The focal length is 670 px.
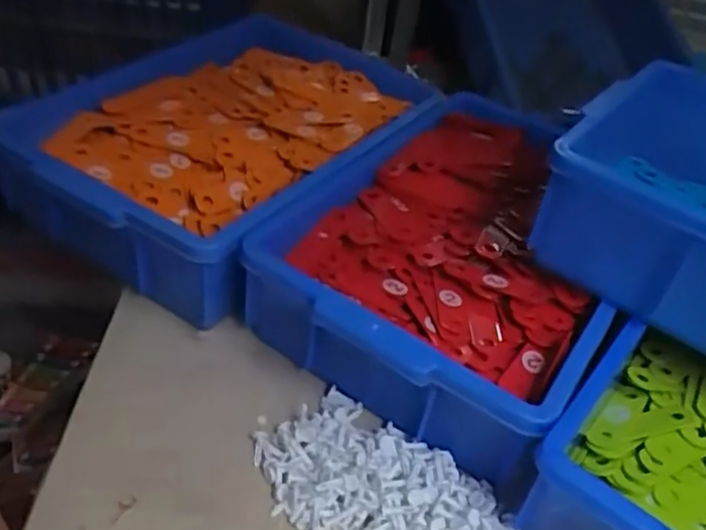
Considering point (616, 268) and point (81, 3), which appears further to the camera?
point (81, 3)

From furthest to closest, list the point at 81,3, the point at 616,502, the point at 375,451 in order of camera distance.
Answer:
the point at 81,3 > the point at 375,451 > the point at 616,502

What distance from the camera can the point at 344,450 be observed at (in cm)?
45.2

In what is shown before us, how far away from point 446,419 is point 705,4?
92.6 centimetres

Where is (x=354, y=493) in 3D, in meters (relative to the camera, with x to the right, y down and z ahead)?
(0.001, 0.146, 0.431)

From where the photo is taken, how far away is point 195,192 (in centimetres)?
54.6

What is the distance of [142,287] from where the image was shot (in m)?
0.53

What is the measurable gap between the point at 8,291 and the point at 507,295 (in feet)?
2.61

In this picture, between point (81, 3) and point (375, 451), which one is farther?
point (81, 3)

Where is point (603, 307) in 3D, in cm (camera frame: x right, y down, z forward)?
(17.9, 3.1, 48.0)

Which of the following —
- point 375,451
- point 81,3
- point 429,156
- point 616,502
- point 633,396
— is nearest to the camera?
point 616,502

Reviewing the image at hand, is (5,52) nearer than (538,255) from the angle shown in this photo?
No

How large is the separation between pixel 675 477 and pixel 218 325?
0.35 m

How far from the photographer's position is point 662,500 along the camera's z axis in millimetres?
438

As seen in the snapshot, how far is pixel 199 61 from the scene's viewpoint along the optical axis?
71.1 cm

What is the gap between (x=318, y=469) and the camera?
0.44 metres

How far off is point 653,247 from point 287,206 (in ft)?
0.84

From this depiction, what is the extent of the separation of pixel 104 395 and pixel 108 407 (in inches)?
0.50

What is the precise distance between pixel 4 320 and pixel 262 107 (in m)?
0.66

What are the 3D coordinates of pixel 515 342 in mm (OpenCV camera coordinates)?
(115, 55, 479)

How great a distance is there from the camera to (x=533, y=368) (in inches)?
18.27

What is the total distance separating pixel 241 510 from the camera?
430 millimetres

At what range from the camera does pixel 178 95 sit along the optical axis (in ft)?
2.02
